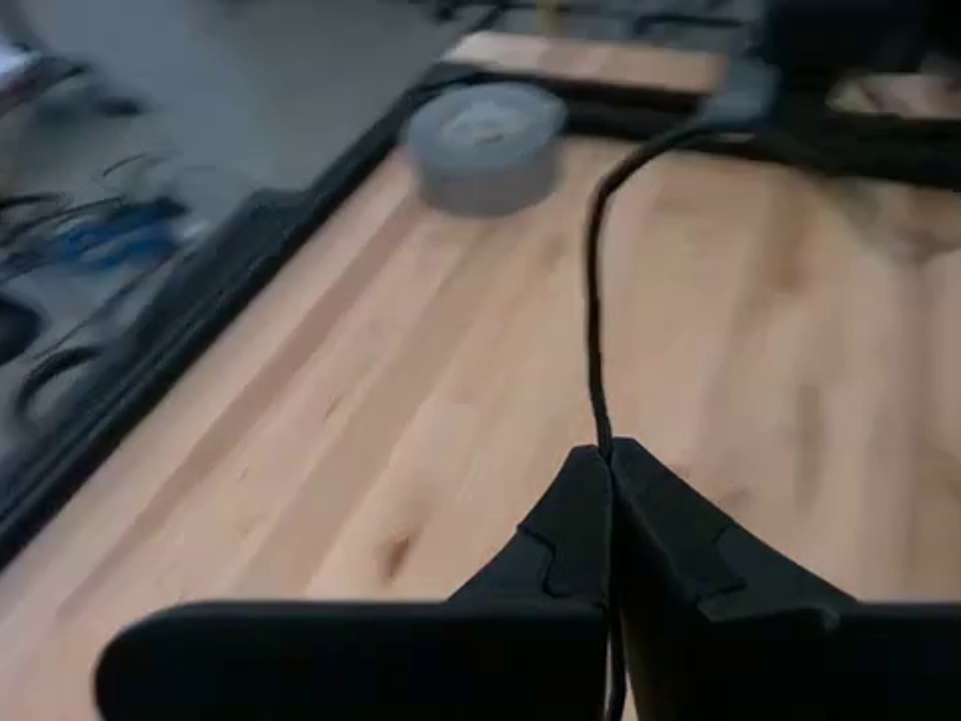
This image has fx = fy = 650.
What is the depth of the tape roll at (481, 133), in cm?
54.6
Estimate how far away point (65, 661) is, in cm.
34.5
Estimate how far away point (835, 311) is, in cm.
45.5
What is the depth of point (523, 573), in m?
0.06
